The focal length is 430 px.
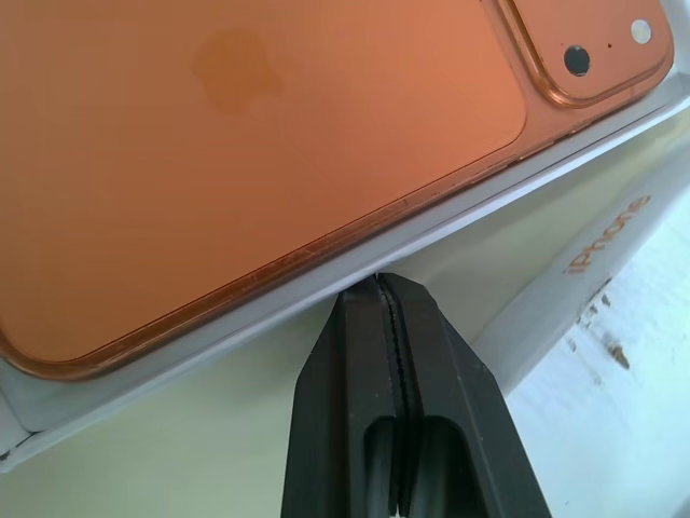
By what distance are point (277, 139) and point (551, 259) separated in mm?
77

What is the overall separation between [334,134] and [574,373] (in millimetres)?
74

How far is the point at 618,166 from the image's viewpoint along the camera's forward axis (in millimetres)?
111

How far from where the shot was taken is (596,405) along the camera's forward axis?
0.299ft

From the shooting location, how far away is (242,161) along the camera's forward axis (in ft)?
0.273

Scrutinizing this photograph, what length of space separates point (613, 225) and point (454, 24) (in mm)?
67

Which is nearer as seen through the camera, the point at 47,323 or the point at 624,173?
the point at 47,323

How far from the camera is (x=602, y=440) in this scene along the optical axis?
0.090 metres

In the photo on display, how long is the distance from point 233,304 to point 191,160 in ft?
0.095

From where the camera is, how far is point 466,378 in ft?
0.211

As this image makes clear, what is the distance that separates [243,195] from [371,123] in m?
0.030

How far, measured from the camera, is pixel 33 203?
7.8cm

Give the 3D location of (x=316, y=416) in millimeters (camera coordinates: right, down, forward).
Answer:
(-3, 23, 61)

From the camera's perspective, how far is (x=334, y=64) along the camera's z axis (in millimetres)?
86

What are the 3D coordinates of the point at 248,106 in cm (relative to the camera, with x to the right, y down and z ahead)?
(-1.8, -3.0, 8.4)

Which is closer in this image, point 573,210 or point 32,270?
point 32,270

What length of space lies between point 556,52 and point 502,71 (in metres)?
0.015

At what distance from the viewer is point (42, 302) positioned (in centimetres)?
7.8

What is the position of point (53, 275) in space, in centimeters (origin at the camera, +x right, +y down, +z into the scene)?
(-5.3, 0.3, 7.8)

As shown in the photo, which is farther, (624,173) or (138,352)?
(624,173)

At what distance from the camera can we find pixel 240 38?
0.273 feet
